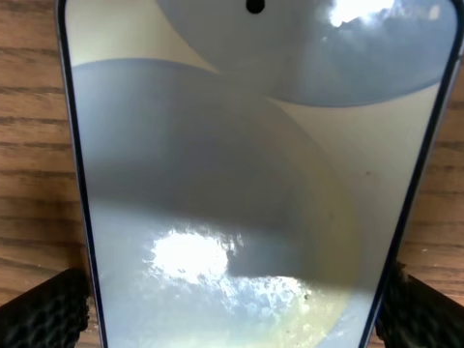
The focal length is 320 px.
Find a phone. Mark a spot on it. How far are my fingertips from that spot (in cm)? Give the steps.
Where the fingertips would meet: at (217, 285), depth ≈ 9.5 cm
Phone: at (256, 105), depth ≈ 6.9 cm
Forward = object depth - fingertip depth = 6.9 - 9.5 = -2.6 cm
Right of the fingertips ≈ 0.9 cm
Down from the fingertips ≈ -4.9 cm
Straight-line distance = √(forward² + right² + down²) = √((-2.6)² + 0.9² + (-4.9)²) = 5.6 cm
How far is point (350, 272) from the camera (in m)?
0.087
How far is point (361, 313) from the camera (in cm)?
9.2
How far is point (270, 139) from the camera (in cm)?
7.2
